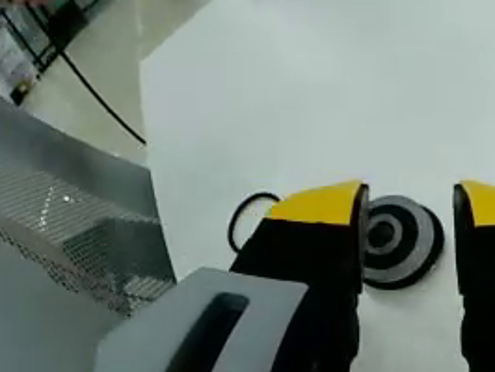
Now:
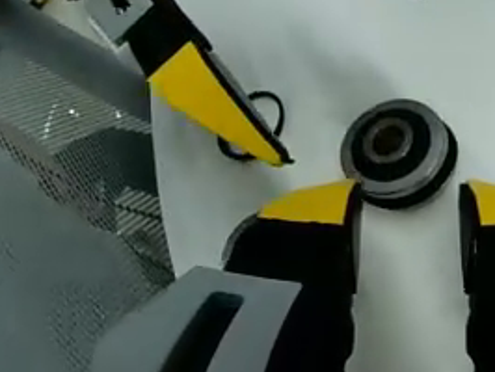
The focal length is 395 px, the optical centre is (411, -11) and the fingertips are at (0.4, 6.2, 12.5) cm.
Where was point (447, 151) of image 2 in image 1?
[434, 237]
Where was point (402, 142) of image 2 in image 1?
[394, 235]
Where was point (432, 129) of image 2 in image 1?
[419, 220]
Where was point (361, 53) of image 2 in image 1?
[345, 119]
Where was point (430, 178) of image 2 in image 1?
[420, 263]
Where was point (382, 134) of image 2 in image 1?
[375, 229]
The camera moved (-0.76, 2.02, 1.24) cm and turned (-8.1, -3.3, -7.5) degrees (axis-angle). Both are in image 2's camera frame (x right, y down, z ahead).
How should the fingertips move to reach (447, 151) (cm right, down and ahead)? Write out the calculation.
In image 1: (434, 237)
Lens distortion: too large to triangulate
Estimated depth ≈ 13.5 cm
Right of the camera ≈ 1.3 cm
Down from the camera ≈ 5.9 cm
Offset = (right, down, depth) - fingertips = (1.3, 5.9, 13.5) - (0.4, 6.2, 12.5) = (0.9, -0.3, 1.0) cm
Between the fingers? maybe
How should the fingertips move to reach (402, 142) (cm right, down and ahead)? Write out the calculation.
In image 1: (394, 235)
Lens distortion: too large to triangulate
Estimated depth ≈ 13.7 cm
Right of the camera ≈ -0.3 cm
Down from the camera ≈ 5.6 cm
Offset = (right, down, depth) - fingertips = (-0.3, 5.6, 13.7) - (0.4, 6.2, 12.5) = (-0.7, -0.6, 1.2) cm
Between the fingers? maybe
